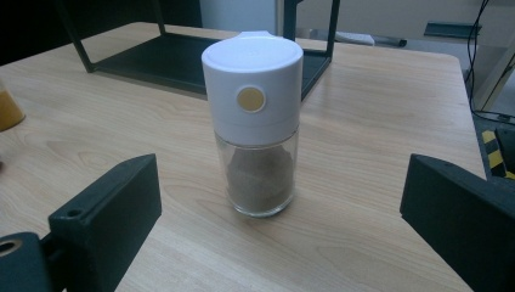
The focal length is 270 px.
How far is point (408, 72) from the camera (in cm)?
46.2
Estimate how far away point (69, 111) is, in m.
0.403
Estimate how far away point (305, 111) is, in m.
0.374
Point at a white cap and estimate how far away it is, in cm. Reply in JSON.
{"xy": [250, 62], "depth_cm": 15.3}
